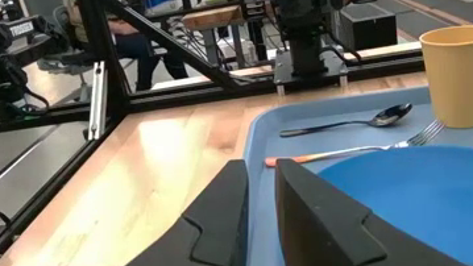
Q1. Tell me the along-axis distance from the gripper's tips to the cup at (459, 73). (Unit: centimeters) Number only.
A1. 36.3

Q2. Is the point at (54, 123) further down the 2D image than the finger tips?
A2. No

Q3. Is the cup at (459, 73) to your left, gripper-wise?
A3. No

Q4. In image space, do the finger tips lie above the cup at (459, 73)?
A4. No

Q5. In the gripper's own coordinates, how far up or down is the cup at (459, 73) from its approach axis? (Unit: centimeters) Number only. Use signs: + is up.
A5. -7.2

